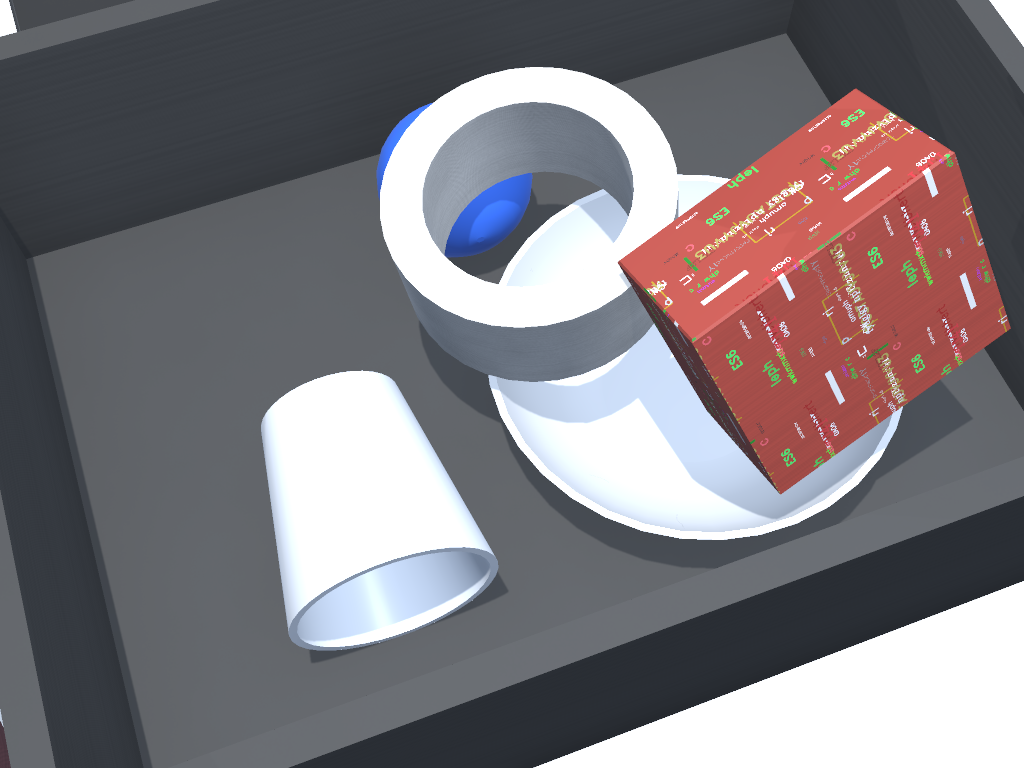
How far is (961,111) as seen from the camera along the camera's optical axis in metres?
0.52

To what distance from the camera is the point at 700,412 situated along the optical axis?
54.1cm

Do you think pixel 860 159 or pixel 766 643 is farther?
pixel 766 643

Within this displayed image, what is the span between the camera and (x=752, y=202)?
426 millimetres

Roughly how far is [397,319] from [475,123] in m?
0.12

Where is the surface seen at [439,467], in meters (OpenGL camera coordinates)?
(-0.026, -0.030, -0.476)

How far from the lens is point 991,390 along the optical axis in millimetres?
549

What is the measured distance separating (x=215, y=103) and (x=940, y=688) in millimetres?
372

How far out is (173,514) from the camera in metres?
0.53

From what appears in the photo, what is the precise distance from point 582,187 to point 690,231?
17.7 cm

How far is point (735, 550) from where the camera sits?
0.52 metres

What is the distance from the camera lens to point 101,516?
1.728 feet

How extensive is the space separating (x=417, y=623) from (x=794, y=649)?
141mm

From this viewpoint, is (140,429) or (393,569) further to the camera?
(140,429)

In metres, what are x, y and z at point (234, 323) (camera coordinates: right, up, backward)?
(-0.121, 0.026, -0.569)

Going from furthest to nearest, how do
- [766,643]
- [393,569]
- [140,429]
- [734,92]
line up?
[734,92], [140,429], [393,569], [766,643]

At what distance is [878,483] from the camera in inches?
20.84
